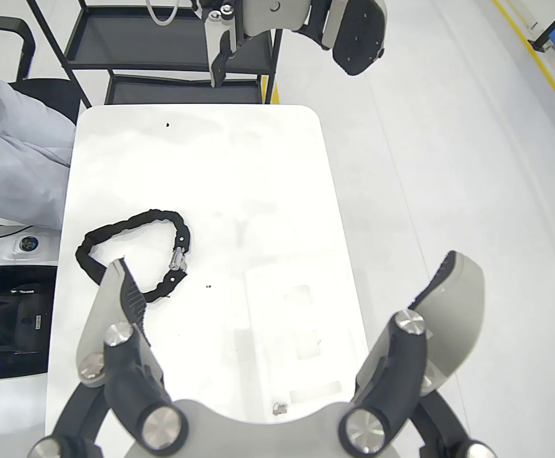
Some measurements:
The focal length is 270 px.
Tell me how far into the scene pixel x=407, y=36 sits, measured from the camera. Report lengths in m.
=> I'd say 2.060 metres.
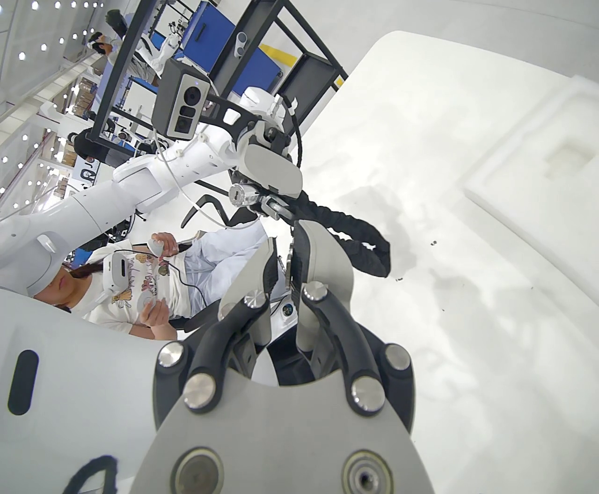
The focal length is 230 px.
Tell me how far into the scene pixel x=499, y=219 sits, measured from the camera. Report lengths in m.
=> I'd say 0.290 metres.
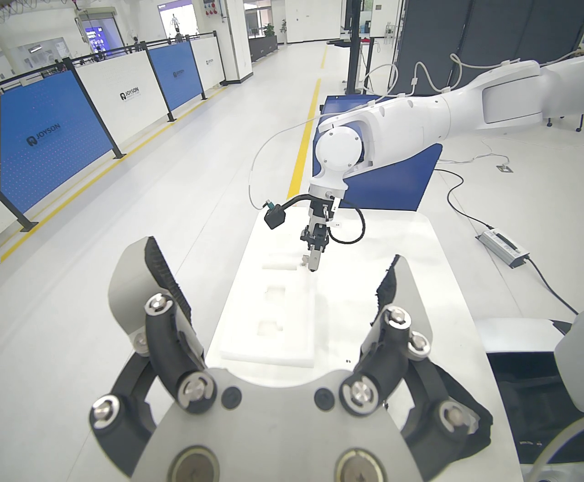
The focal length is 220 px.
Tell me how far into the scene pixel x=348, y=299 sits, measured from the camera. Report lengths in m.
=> I'd say 0.553 metres.
